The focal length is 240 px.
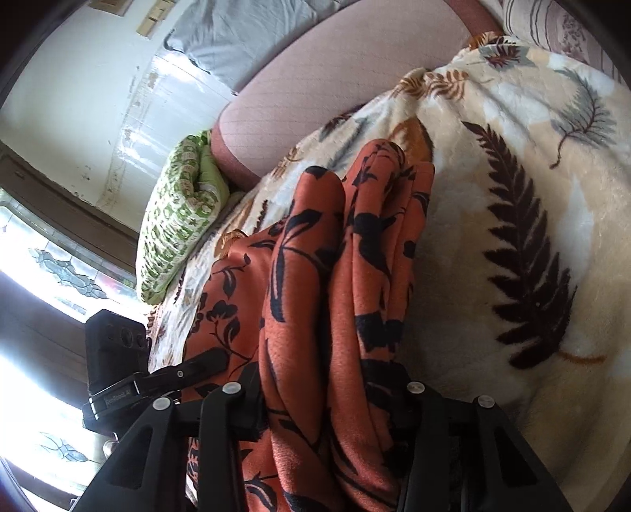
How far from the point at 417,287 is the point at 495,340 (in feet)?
0.227

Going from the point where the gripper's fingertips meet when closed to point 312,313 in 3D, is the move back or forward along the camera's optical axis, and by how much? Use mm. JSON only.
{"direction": "back", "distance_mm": 42}

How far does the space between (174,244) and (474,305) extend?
671 mm

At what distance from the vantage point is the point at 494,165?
149 mm

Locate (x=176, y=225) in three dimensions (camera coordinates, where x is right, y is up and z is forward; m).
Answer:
(-0.374, 0.132, 0.540)

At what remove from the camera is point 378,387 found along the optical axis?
0.241ft

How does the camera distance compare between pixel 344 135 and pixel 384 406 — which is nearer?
pixel 384 406

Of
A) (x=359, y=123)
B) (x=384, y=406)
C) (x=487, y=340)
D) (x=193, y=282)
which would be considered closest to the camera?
(x=384, y=406)

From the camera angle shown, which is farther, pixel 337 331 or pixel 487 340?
pixel 487 340

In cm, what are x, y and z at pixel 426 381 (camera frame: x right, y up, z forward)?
(6.5, -6.4, 12.8)

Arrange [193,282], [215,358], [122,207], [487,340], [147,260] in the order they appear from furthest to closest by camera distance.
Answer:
[122,207]
[147,260]
[193,282]
[215,358]
[487,340]

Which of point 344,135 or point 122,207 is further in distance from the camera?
point 122,207

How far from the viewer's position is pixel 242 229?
0.458 m

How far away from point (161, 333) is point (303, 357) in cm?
72.8

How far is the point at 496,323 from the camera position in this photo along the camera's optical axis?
11.4 centimetres

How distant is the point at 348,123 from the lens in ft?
1.183

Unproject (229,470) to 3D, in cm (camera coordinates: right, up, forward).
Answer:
(-2.3, -4.8, 4.3)

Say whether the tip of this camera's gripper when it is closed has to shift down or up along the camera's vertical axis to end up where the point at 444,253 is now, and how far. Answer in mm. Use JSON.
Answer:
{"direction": "up", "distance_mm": 53}

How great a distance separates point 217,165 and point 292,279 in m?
0.646

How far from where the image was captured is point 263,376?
0.268ft

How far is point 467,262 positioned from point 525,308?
0.175 ft

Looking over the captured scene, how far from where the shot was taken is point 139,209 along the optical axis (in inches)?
40.46

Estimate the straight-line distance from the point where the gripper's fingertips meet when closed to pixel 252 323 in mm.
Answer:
80

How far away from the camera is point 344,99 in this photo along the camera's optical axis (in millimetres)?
393

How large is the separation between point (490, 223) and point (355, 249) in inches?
4.93

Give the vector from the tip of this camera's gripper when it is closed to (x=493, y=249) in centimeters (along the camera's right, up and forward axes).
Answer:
(11.7, 5.5, 0.4)

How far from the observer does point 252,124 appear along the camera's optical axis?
0.469 metres
